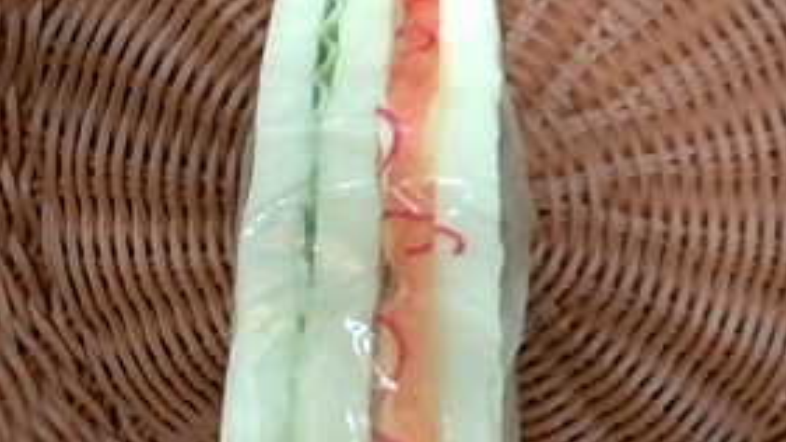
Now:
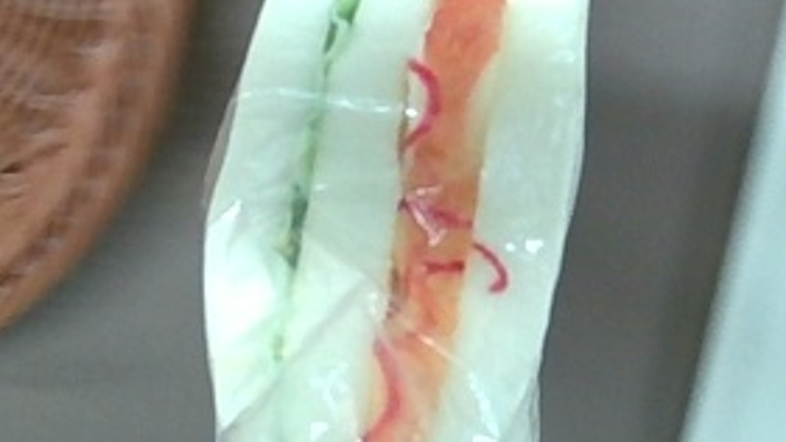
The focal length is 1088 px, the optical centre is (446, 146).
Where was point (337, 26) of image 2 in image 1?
moved
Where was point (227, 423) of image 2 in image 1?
moved
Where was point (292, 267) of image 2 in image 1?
moved
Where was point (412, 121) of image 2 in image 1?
moved
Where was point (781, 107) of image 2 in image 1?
out of view
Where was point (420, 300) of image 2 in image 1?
moved
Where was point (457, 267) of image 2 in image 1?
moved
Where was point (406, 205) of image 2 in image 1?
moved
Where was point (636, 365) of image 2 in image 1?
out of view
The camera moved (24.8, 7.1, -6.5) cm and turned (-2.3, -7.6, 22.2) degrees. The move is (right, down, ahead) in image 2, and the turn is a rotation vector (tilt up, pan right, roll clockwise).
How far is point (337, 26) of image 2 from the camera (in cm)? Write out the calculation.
Same point in image 1: it moved, so can't triangulate
Depth by eye ≈ 16.1 cm
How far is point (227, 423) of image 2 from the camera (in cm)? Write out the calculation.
Same point in image 1: it moved, so can't triangulate
Depth by eye ≈ 13.6 cm
